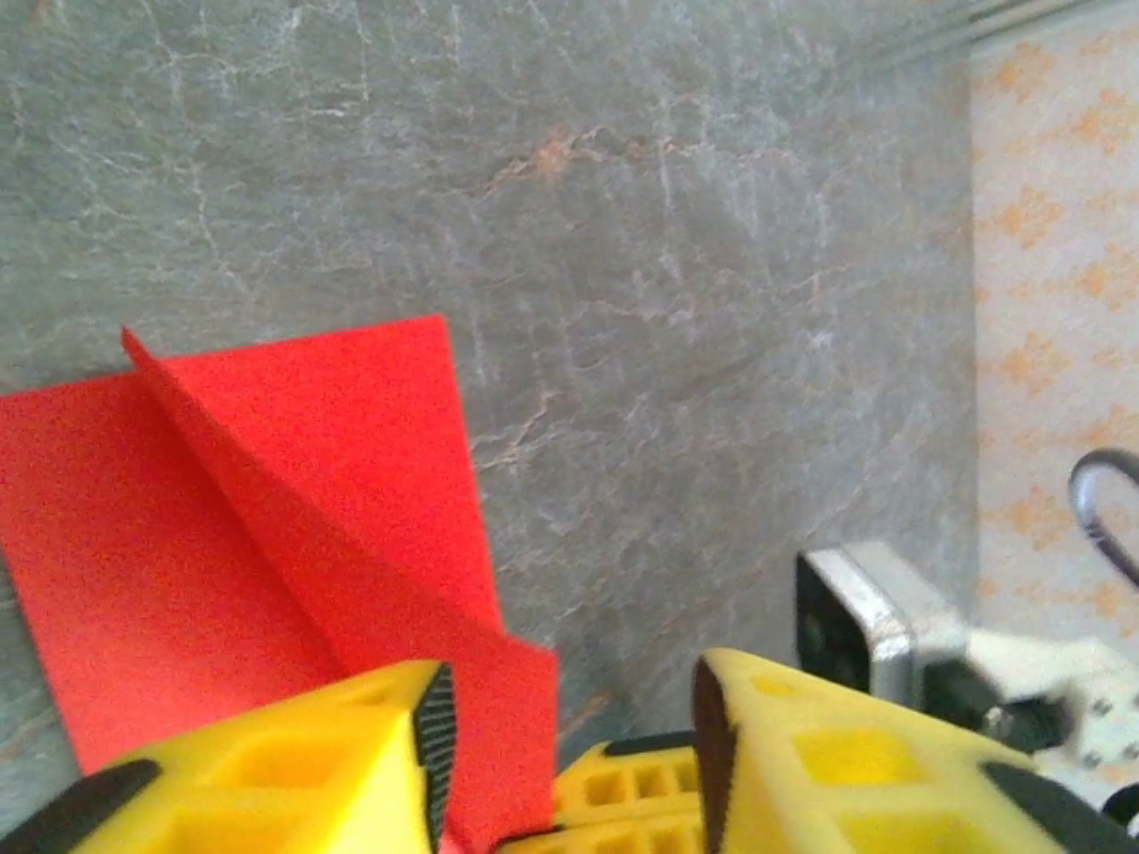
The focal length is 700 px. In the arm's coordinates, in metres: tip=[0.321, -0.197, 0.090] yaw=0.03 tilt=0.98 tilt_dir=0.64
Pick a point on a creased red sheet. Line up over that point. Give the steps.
Creased red sheet: pixel (239, 529)
Spot straight below the gripper: (285, 613)
Gap right in the picture ≈ -0.008 m
Gap up in the picture ≈ 0.018 m
Picture right, in the arm's axes = (cos(yaw), sin(yaw)) = (cos(0.03), sin(0.03)) = (1.000, 0.030)
Picture up, in the arm's axes = (-sin(yaw), cos(yaw)) = (-0.030, 1.000)
Move = gap right · picture right + gap up · picture up = -0.008 · (1.000, 0.030) + 0.018 · (-0.030, 1.000) = (-0.009, 0.018) m
New position = tip + move = (0.321, -0.197) + (-0.009, 0.018) = (0.312, -0.179) m
Length of the move = √((-0.009)² + 0.018²) = 0.02012 m
Lined up before moving (within 0.02 m)? 0.02012 ≥ 0.02, so no
